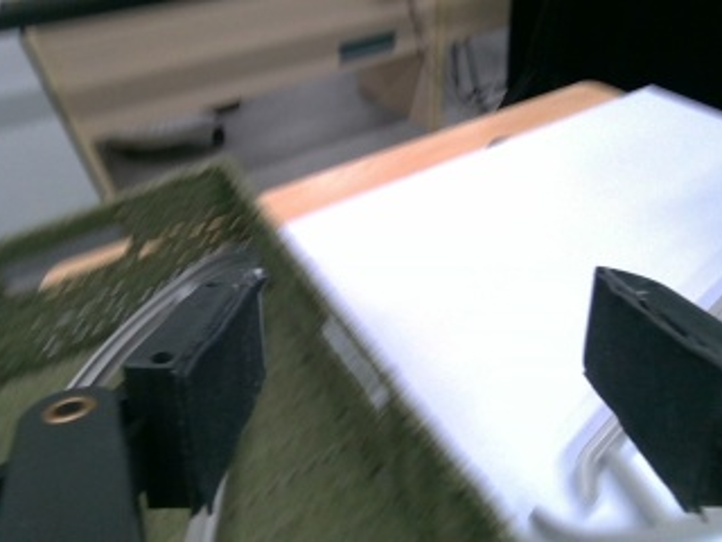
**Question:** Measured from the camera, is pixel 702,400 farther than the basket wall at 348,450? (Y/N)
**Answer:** N

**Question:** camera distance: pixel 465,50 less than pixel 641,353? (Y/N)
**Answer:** N

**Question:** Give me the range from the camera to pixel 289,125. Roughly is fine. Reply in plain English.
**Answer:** Measured from the camera, pixel 289,125 is 193 cm away.

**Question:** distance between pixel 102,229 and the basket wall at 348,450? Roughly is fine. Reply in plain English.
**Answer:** Measured in 3D, the distance from pixel 102,229 to the basket wall at 348,450 is 23 cm.

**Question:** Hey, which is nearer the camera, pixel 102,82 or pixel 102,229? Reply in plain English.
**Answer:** Between pixel 102,82 and pixel 102,229, the one that comes first in depth is pixel 102,229.

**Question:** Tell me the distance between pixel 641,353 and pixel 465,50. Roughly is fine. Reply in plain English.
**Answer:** Going straight from pixel 641,353 to pixel 465,50 covers 190 cm.

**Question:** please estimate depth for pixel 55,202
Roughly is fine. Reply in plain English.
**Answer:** The depth at pixel 55,202 is 131 cm.

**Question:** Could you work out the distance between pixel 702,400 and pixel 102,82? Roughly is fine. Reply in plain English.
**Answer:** In the real scene, pixel 702,400 and pixel 102,82 are separated by 145 cm, point to point.

